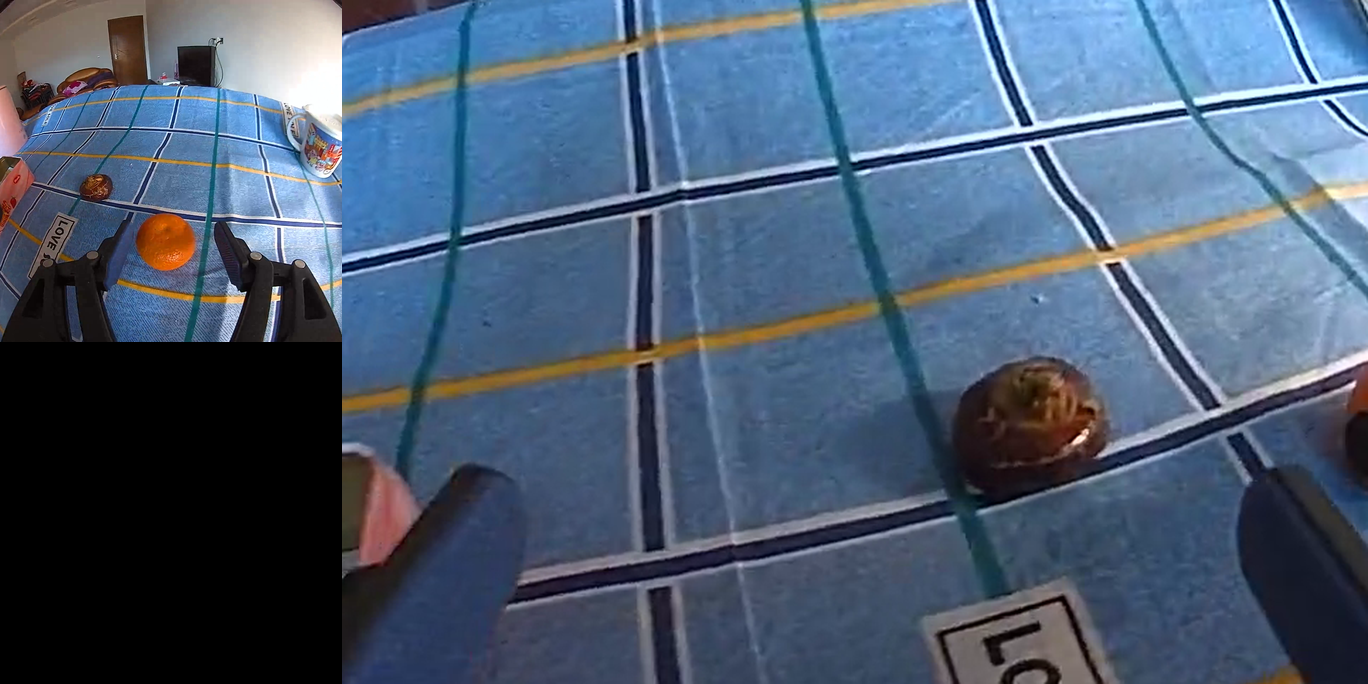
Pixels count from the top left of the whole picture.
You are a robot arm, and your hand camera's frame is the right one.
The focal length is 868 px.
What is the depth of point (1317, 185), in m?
0.308
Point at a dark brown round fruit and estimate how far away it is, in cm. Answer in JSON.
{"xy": [1033, 429], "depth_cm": 20.6}
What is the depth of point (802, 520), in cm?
20.8
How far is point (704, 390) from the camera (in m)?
0.246
